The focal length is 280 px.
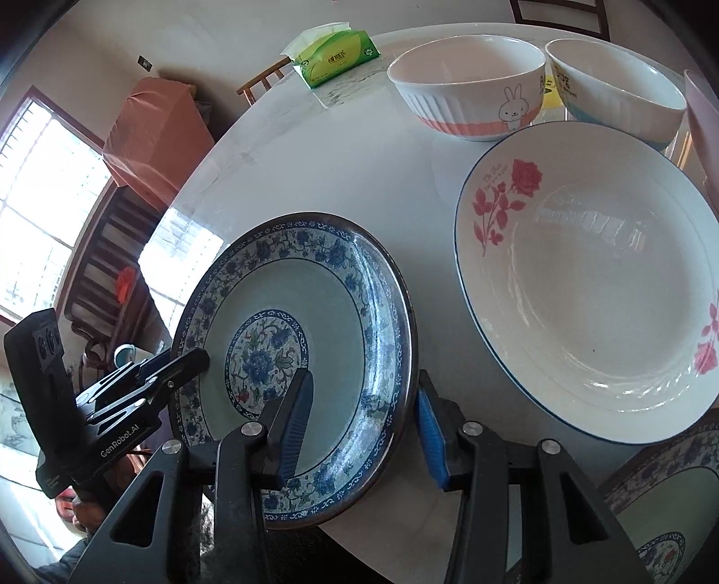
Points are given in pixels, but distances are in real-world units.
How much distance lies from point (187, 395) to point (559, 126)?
0.942ft

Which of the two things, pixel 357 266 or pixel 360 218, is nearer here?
pixel 357 266

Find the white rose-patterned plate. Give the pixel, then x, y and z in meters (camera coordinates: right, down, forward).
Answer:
(583, 279), at (0.112, -0.013, 0.103)

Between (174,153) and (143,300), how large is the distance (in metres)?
1.221

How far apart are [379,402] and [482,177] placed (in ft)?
0.344

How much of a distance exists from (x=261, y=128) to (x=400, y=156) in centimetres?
32.6

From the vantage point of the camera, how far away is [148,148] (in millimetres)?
1292

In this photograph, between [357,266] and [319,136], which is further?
[319,136]

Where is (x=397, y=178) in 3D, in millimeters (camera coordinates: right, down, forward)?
(28, -91, 183)

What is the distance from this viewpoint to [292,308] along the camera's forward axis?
16.3cm

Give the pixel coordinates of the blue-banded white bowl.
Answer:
[615, 86]

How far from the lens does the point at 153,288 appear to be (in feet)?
1.122

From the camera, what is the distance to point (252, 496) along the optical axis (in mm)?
50

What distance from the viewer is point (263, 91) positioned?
113.6cm

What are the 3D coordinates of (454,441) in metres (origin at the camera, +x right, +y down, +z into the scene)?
(0.028, 0.039, 0.070)

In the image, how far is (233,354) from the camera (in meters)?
0.177

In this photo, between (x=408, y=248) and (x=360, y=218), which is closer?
(x=408, y=248)

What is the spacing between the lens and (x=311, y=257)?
0.530ft

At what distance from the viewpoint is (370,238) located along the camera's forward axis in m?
0.132
